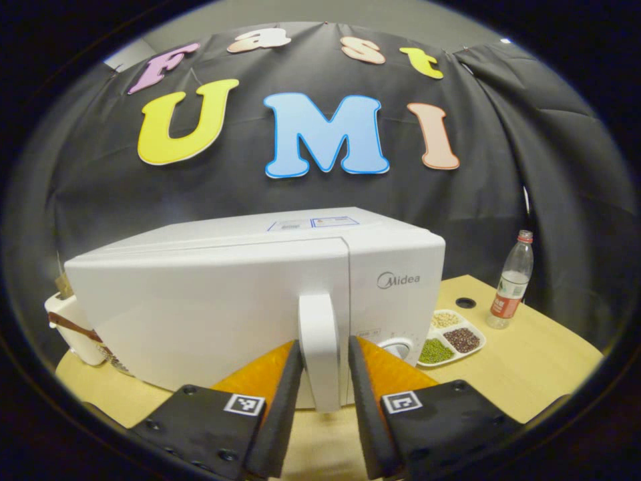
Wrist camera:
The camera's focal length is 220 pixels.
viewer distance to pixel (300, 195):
0.55 metres
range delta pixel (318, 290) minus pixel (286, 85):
-0.36 metres
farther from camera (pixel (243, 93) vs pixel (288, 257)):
Pixel (243, 93)
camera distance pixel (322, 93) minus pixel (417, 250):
0.38 metres
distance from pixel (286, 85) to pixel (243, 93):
0.13 metres
